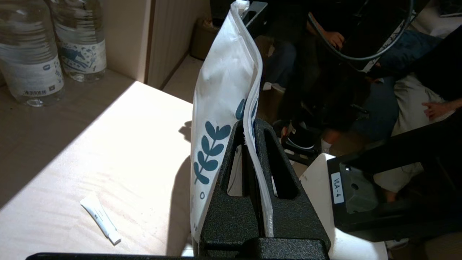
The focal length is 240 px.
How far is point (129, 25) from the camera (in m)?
0.40
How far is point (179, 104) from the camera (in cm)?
46.9
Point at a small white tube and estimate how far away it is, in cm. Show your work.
Location: (90, 203)
Edges: (86, 196), (118, 242)
Size in the image = √((118 − 86)² + (242 − 196)²) = 56 px
Physical size ≈ 7.3 cm
Distance from the camera = focal length × physical size / size in the image = 240 × 7.3 / 56 = 31.3 cm
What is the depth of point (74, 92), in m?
0.40
